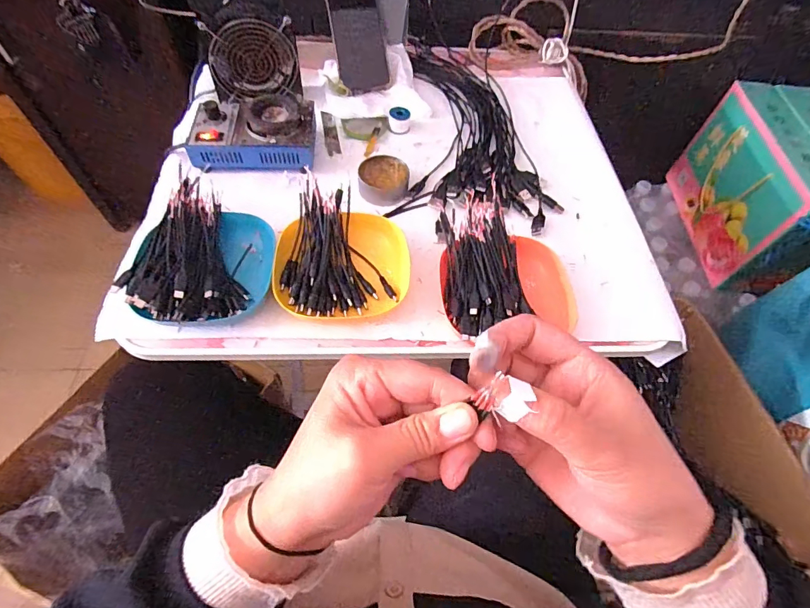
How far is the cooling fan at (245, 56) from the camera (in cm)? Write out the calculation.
Edges: (207, 56), (298, 56)
Physical size ~ 12.3 cm
Apparent size = 298 - 207 = 91 px
Focal length ~ 430 px
Depth = focal length * physical size / apparent size = 430 * 12.3 / 91 = 58.1 cm
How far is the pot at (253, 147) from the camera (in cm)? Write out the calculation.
Edges: (182, 145), (315, 143)
Physical size ~ 17.0 cm
Apparent size = sqrt((315 - 182)**2 + (145 - 143)**2) = 133 px
Depth = focal length * physical size / apparent size = 430 * 17.0 / 133 = 55.0 cm
